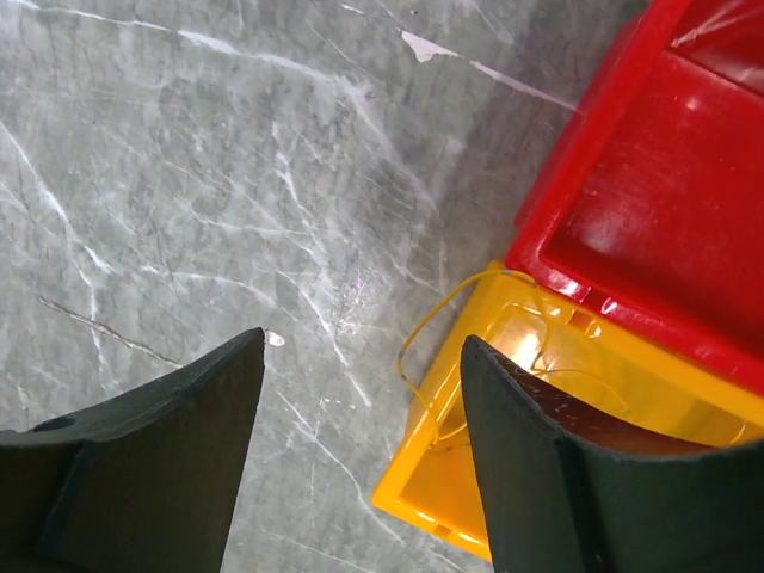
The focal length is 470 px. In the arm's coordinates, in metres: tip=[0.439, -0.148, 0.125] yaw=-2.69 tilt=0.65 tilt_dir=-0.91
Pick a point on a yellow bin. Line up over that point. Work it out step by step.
Yellow bin: at (585, 355)
Where the gripper would land: (403, 272)
Error right in the picture ≈ 0.101 m
Error up in the picture ≈ -0.042 m
Picture right, in the arm's axes = (cos(yaw), sin(yaw)) = (cos(-2.69), sin(-2.69)) = (-0.900, -0.436)
Picture up, in the arm's axes = (-sin(yaw), cos(yaw)) = (0.436, -0.900)
Move = error right · picture right + error up · picture up = 0.101 · (-0.900, -0.436) + (-0.042) · (0.436, -0.900) = (-0.109, -0.006) m
Target = tip + move = (0.439, -0.148) + (-0.109, -0.006) = (0.330, -0.154) m
Length of the move = √((-0.109)² + (-0.006)²) = 0.109 m
Lined up to begin with (within 0.02 m)? 0.109 ≥ 0.02, so no
